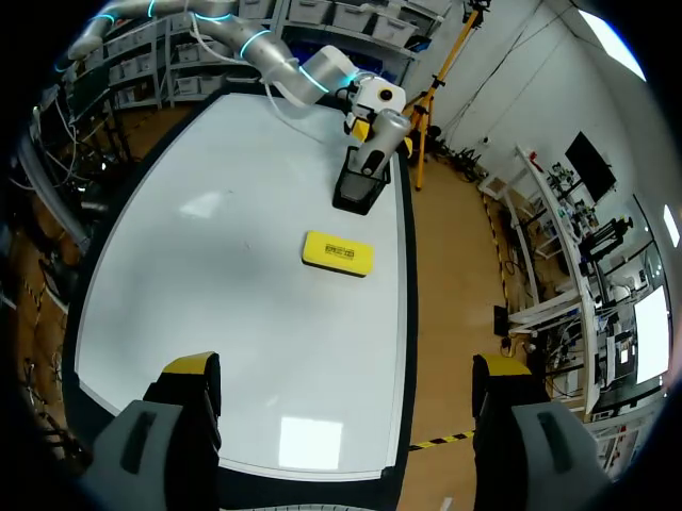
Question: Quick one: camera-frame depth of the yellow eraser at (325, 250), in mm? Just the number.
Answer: 342

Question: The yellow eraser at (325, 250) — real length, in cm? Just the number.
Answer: 10.9

